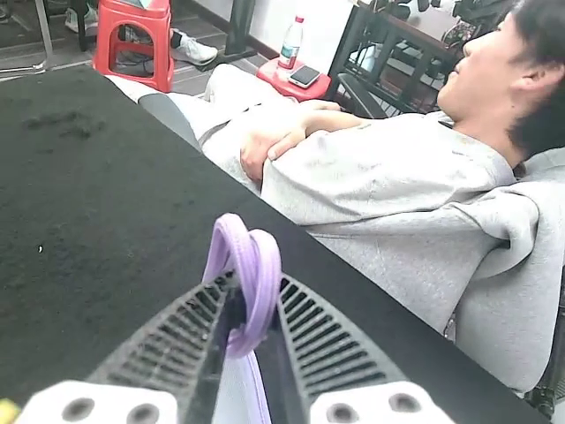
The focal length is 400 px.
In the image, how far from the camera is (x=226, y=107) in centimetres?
86.4

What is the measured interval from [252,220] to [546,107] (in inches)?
16.15

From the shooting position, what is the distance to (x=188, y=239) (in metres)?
0.492

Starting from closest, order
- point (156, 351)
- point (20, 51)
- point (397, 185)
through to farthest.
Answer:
1. point (156, 351)
2. point (397, 185)
3. point (20, 51)

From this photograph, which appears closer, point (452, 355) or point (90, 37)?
point (452, 355)

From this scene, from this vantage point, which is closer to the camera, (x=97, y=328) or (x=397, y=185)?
(x=97, y=328)

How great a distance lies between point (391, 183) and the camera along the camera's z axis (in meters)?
0.496

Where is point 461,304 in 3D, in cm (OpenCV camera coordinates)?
(24.9, 13.3, 54.4)

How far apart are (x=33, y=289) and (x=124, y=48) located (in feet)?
5.500

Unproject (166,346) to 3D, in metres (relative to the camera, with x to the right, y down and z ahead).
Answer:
(-0.026, 0.033, 0.094)

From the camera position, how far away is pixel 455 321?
54.9cm

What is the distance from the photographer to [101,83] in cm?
66.5

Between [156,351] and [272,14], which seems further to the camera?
[272,14]

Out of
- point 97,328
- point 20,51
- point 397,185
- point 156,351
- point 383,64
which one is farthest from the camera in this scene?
point 20,51

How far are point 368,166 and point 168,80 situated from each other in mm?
1475

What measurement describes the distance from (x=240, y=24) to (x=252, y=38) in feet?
0.472

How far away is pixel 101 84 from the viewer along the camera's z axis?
66.3 centimetres

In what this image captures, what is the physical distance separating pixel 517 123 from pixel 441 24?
2.080 feet

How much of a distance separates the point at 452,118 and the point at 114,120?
521 millimetres

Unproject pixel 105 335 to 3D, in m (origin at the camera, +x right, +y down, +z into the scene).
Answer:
(-0.169, 0.126, 0.393)

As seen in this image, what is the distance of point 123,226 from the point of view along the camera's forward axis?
0.483 metres

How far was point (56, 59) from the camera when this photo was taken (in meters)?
1.760

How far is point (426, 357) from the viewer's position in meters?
0.459
